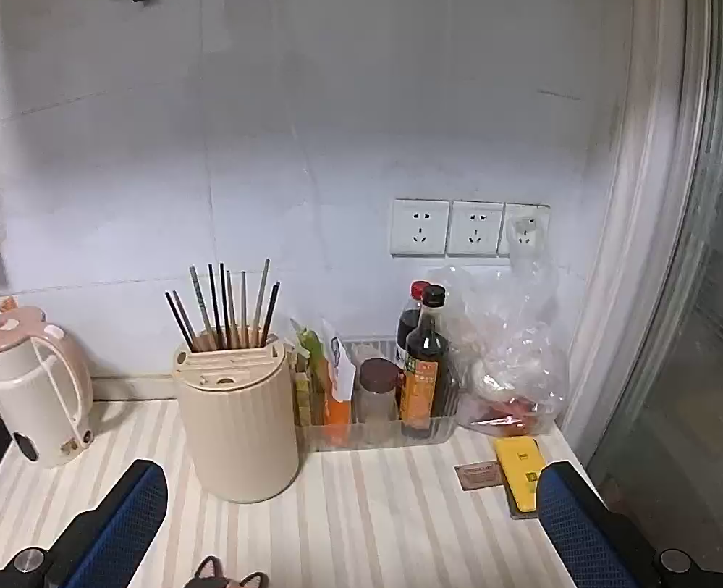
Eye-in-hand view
the spot at <35, 52> distance from viewpoint (centimeters):
44.2
the spot at <293, 308> depth (centimeters):
70.9
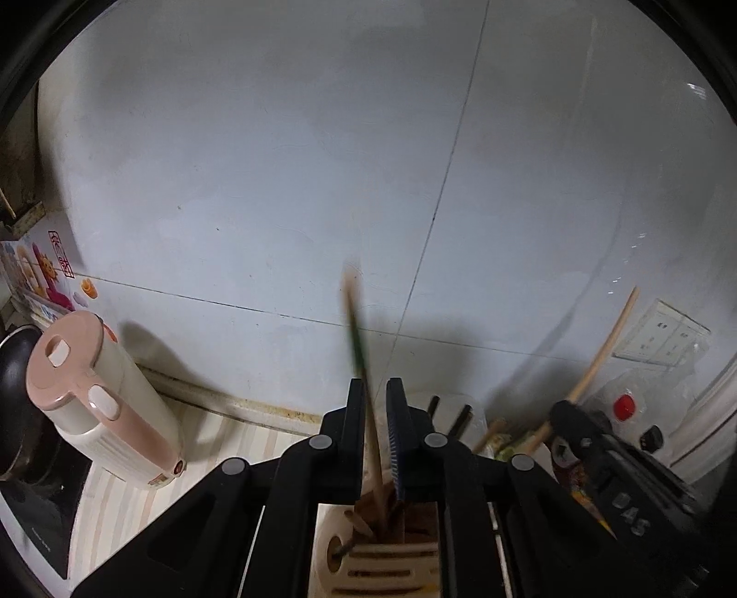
the spot at <597, 239> distance from viewpoint (centimeters):
16.0
the spot at <462, 129> depth (centimeters):
12.9
